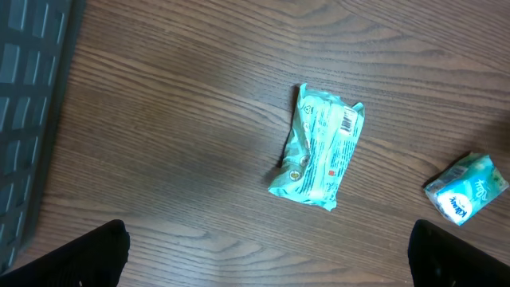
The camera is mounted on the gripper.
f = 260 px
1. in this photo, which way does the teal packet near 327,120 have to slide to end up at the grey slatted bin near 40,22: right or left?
left
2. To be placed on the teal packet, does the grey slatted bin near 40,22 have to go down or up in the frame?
down
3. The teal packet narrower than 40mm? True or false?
false
